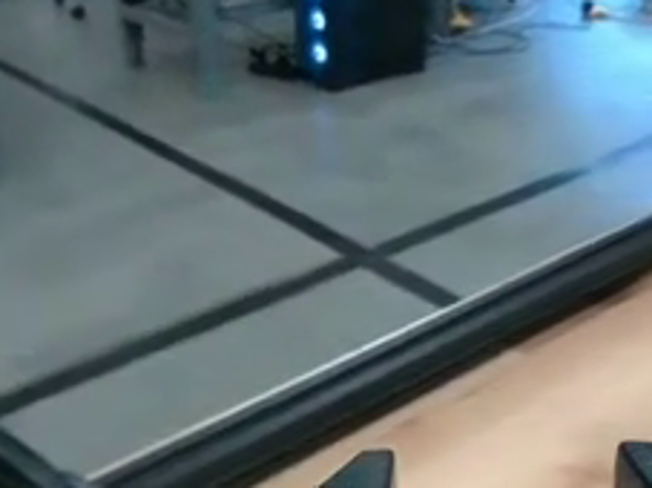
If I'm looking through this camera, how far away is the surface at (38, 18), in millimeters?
4828
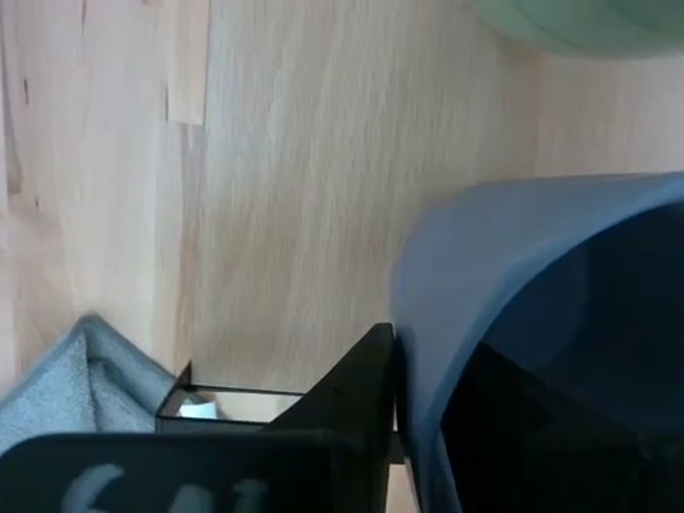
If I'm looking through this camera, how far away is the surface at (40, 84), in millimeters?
282
